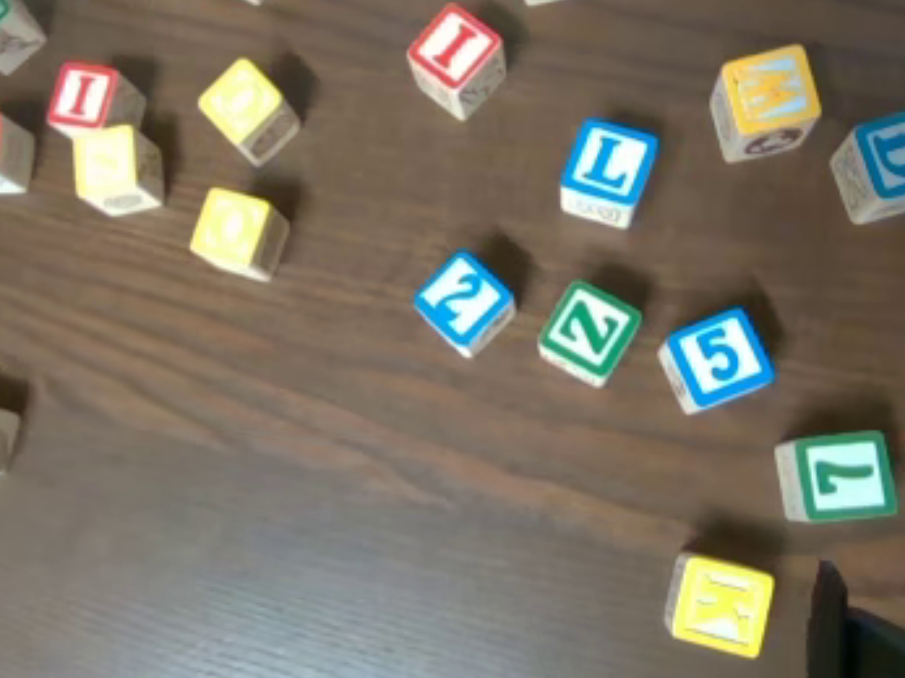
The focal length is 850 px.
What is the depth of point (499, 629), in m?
0.35
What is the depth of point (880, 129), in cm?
30.8
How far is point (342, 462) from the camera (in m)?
0.38
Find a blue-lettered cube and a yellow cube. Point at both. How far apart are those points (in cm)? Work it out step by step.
Blue-lettered cube: at (614, 152), depth ≈ 33.1 cm
Yellow cube: at (718, 603), depth ≈ 30.4 cm
Difference across the image ≈ 17.3 cm
Depth difference = 33.1 - 30.4 = 2.7 cm
Distance = √(difference across the image² + depth difference²) = √(17.3² + 2.7²) = 17.5 cm
